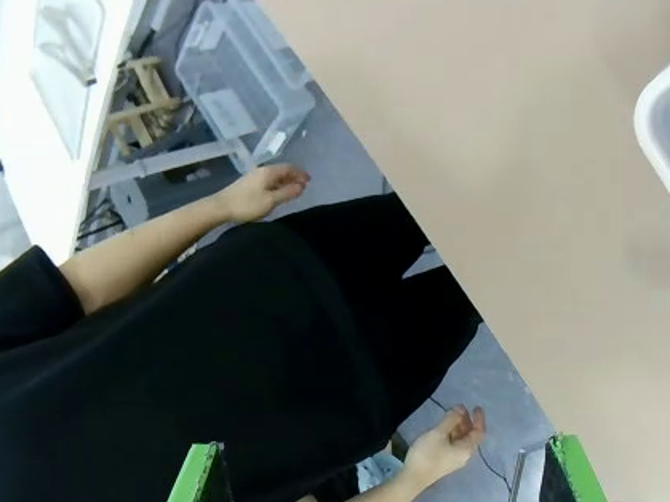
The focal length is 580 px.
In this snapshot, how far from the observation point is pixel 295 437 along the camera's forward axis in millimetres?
560

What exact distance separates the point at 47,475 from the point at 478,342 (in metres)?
1.385

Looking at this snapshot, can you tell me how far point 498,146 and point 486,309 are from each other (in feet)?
0.503

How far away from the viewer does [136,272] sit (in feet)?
2.034

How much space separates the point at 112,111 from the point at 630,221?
7.839ft

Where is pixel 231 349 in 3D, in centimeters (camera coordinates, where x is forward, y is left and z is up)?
(55.2, 10.2, -9.5)

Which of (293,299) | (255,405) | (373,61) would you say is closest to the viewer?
(373,61)

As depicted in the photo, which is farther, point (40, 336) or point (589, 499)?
point (40, 336)

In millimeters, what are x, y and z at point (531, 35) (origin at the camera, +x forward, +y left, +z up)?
(396, -144, 163)

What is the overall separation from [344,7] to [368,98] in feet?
0.295

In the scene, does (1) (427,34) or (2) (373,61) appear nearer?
(1) (427,34)

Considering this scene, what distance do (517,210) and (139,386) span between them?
0.366 meters

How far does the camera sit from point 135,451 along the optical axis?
1.551 feet

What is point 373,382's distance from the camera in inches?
24.43

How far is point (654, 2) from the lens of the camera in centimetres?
32.3

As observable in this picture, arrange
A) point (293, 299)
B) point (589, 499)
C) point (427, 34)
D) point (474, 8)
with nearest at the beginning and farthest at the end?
point (589, 499)
point (474, 8)
point (427, 34)
point (293, 299)

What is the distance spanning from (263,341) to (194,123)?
174.2 cm

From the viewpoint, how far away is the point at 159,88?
2.300 m

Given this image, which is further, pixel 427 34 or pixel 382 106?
pixel 382 106

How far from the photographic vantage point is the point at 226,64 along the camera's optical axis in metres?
1.831

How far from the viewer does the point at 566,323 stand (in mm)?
461

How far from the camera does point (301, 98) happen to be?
164.4 centimetres

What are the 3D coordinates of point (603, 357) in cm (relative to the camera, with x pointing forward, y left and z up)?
(44.5, -22.5, -8.7)
